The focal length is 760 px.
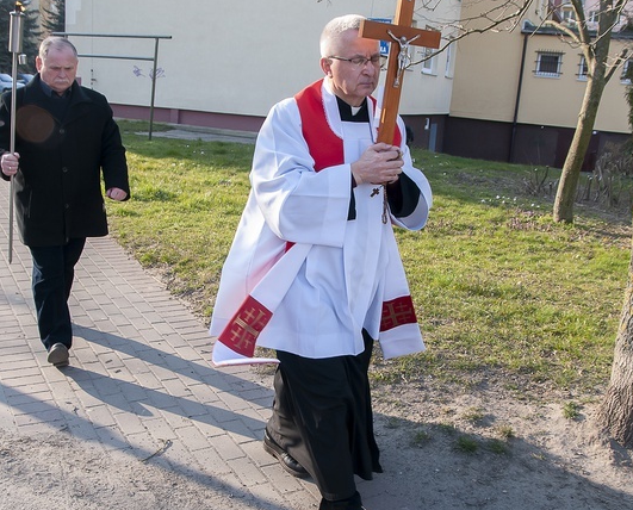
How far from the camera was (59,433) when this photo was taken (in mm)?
3874

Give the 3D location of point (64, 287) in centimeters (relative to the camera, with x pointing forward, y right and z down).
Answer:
(471, -155, 20)

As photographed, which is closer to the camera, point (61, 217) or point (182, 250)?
point (61, 217)

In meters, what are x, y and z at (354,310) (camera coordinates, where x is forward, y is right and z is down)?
(3.23, 0.16, 0.24)

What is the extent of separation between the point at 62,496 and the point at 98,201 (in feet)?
6.54

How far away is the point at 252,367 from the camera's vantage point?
4800 mm

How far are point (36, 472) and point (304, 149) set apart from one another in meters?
1.92

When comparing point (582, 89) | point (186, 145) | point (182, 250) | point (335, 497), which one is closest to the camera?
point (335, 497)

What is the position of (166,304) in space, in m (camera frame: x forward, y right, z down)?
(5.99, -1.18, 0.39)

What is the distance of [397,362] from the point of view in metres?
4.79

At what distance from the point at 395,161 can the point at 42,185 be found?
250cm

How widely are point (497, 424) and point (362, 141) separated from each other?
179 cm

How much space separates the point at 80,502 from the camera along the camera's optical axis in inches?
130

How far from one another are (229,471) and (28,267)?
13.1 feet

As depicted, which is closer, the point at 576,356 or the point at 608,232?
the point at 576,356

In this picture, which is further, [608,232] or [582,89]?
[582,89]

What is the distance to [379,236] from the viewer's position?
3.30 metres

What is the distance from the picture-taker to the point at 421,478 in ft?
11.8

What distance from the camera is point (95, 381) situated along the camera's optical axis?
4.49 m

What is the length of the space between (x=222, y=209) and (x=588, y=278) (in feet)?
14.3

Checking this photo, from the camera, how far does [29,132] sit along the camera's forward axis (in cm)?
456

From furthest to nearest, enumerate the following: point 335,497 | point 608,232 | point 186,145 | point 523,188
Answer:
point 186,145 → point 523,188 → point 608,232 → point 335,497

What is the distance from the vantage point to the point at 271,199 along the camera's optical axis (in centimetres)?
309
